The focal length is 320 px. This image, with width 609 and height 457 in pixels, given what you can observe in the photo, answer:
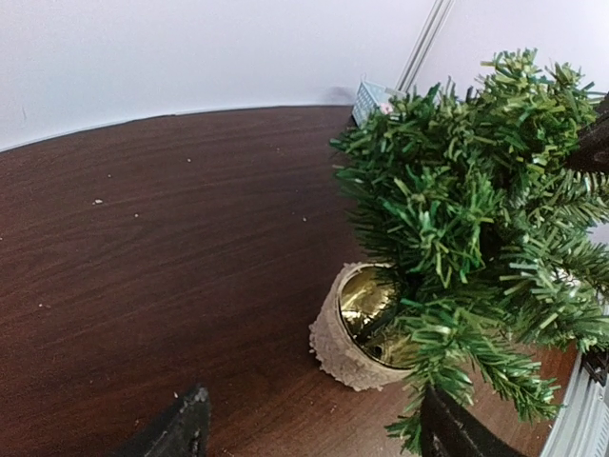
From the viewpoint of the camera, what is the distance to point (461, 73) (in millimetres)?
695

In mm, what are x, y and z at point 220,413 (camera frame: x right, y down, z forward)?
(-72, 135, 216)

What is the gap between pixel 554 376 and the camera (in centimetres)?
33.6

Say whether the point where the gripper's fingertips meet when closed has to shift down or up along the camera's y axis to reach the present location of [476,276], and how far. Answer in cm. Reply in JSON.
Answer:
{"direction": "up", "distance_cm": 3.5}

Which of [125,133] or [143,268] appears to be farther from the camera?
[125,133]

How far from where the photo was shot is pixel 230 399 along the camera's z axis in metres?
0.227

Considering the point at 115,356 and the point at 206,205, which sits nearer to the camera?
the point at 115,356

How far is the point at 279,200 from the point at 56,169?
307mm

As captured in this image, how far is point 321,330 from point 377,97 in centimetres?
57.9

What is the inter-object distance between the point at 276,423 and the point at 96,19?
0.537 metres

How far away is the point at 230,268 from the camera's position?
0.314 m

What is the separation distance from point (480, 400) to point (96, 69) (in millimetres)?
669

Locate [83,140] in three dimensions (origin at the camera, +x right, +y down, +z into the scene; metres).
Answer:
(-0.335, -0.143, 0.370)

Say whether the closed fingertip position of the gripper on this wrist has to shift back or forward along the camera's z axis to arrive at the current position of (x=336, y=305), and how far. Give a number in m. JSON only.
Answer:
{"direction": "forward", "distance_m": 0.142}

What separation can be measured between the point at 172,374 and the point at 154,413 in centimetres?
3.6

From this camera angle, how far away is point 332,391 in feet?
0.842

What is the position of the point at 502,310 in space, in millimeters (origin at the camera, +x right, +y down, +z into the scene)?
(90, 34, 131)

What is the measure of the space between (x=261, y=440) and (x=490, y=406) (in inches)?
9.79

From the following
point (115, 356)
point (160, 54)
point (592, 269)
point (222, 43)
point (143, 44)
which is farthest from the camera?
point (222, 43)

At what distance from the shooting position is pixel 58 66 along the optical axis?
1.033ft

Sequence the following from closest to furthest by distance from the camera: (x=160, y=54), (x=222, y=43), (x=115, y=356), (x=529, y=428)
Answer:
(x=115, y=356)
(x=529, y=428)
(x=160, y=54)
(x=222, y=43)

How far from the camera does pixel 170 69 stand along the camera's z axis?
1.451ft

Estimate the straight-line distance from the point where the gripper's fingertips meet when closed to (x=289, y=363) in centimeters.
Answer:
18.1

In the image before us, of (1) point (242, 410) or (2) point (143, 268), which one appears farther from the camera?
(2) point (143, 268)

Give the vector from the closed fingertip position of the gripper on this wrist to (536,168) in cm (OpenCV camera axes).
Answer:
(10.0, -8.5, 2.6)

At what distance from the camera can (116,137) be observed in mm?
396

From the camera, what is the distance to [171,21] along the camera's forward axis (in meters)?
0.381
